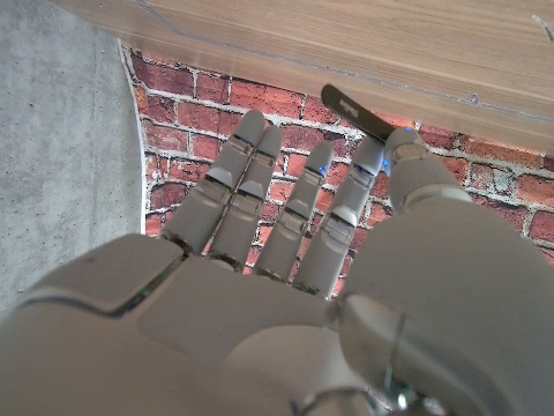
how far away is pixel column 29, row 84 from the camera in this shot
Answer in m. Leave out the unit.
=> 0.421
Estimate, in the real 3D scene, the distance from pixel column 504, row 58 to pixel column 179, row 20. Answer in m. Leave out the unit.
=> 0.355
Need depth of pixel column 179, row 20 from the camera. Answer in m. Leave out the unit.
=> 0.339
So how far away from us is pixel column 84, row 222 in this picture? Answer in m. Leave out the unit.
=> 0.585
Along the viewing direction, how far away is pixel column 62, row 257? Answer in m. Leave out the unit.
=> 0.551
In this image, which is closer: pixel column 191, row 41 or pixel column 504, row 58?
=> pixel column 504, row 58
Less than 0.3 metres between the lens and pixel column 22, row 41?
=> No.
